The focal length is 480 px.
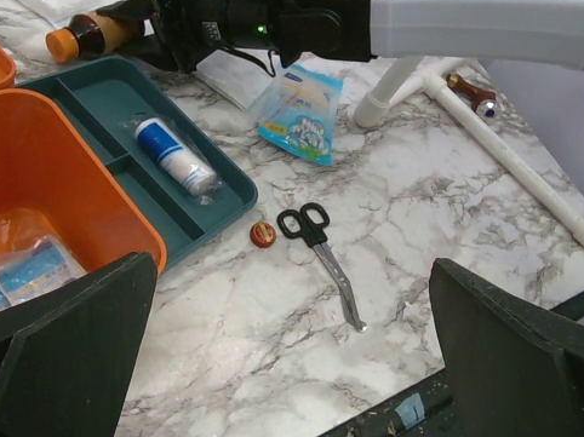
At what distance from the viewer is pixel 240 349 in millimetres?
403

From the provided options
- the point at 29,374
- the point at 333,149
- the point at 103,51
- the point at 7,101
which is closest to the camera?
the point at 29,374

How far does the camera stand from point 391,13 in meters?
0.37

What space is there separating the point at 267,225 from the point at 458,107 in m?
0.43

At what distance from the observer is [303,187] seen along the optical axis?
21.06 inches

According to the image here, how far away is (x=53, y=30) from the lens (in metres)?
0.46

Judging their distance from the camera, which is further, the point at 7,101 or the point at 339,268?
the point at 339,268

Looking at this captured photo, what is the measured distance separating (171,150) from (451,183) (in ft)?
1.30

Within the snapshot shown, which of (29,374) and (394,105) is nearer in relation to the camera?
(29,374)

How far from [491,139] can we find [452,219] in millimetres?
194

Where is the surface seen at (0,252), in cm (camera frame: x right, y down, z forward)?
(-21.8, 2.5, 35.9)

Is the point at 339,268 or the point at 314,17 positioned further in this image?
the point at 339,268

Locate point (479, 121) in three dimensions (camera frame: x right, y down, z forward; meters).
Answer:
(0.293, -0.152, 0.727)

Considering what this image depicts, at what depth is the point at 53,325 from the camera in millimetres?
94

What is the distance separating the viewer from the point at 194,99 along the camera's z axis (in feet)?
1.77

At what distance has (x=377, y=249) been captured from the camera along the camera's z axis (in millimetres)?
528

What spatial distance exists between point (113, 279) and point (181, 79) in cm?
47.0

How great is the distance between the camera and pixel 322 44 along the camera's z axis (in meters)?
0.39

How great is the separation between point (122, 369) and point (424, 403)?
392 mm

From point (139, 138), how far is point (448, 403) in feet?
1.30

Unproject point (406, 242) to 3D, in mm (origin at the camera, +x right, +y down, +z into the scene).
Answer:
(135, 28, 555)

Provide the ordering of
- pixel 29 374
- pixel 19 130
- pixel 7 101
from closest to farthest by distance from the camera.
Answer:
pixel 29 374 → pixel 7 101 → pixel 19 130

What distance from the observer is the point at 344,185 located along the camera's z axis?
0.56m
